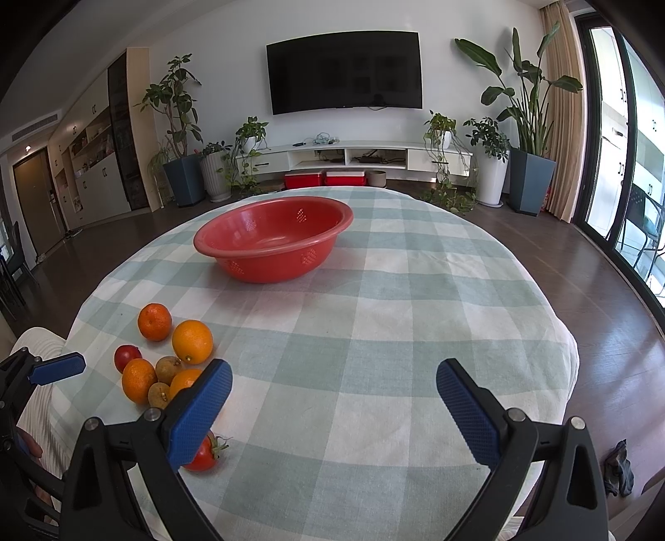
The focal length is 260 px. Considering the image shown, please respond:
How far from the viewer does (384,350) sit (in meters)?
0.204

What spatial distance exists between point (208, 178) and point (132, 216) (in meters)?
1.552

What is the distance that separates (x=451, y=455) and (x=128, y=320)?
36.4 cm

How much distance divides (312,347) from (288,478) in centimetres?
11.2

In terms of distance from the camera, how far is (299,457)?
13.7cm

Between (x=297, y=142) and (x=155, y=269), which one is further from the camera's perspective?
(x=297, y=142)

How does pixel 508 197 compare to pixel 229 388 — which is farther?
pixel 508 197

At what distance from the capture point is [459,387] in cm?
8.5

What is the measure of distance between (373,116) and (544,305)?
2226mm

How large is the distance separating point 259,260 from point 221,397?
159mm

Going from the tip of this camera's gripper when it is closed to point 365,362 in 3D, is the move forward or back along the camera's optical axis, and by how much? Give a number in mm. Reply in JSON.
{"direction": "forward", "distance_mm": 68}

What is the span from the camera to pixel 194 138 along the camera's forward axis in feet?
6.715

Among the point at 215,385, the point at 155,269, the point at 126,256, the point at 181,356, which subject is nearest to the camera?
the point at 215,385

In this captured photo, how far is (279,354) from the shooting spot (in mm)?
208

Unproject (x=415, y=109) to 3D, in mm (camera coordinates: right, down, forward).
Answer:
(705, -1550, 1714)

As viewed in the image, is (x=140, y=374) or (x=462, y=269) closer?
(x=140, y=374)

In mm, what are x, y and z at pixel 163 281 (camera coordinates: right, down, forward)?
(-244, -11, 310)

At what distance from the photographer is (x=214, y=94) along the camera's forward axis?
1.785 m

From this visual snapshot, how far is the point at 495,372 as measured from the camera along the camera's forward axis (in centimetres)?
17.0

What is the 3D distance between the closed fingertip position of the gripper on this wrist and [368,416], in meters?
0.063

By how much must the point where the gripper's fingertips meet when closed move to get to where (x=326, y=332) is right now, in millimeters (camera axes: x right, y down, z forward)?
(-7, 1, 96)

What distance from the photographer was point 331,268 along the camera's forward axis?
0.997ft

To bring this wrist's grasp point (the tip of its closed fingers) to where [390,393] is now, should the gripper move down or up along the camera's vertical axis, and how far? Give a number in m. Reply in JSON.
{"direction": "down", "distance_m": 0.039}

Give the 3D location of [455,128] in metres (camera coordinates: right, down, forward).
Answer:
(1.032, -1.364, 1.675)

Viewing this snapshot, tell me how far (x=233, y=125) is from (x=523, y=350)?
271.6cm

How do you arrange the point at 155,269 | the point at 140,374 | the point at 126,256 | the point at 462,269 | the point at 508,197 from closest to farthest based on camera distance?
the point at 140,374, the point at 462,269, the point at 155,269, the point at 126,256, the point at 508,197

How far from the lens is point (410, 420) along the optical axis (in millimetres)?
152
